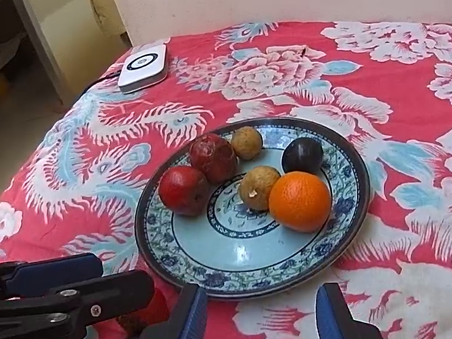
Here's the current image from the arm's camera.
Query: If a text caption were centered exactly between the dark red fruit at column 185, row 187 and the brown fruit at column 257, row 182, on which side of the caption would the dark red fruit at column 185, row 187 be: left or right?
Result: left
Query: To wedge a folded napkin into the gap between the brown fruit at column 257, row 182 and the dark red fruit at column 185, row 187, which side of the dark red fruit at column 185, row 187 should it go against, from the camera's view: left or right?
Result: right
